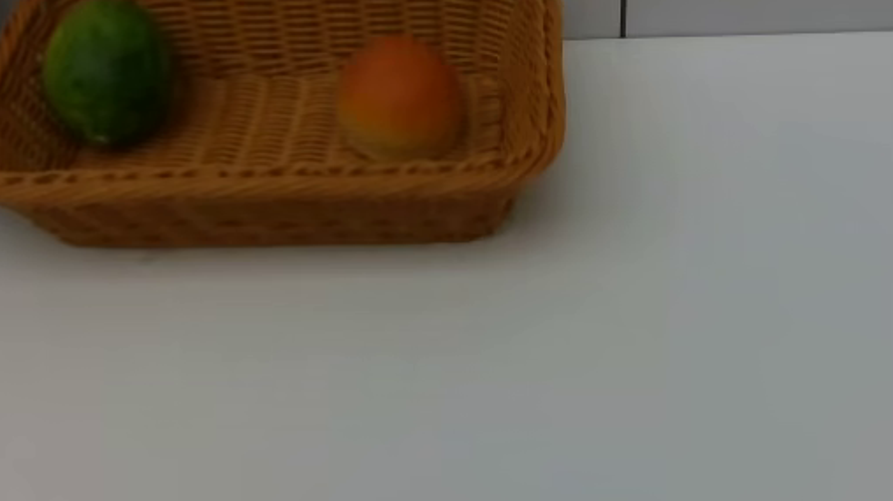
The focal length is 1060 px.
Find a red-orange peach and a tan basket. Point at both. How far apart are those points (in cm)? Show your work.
Red-orange peach: pixel (399, 97), depth ≈ 54.4 cm
Tan basket: pixel (257, 204), depth ≈ 50.4 cm
Difference in the image plane ≈ 8.6 cm
Depth difference = 54.4 - 50.4 = 4.0 cm
Total distance = √(difference in the image plane² + depth difference²) = √(8.6² + 4.0²) = 9.5 cm
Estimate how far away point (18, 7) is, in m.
0.580
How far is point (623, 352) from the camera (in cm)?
49.0
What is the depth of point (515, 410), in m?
0.469
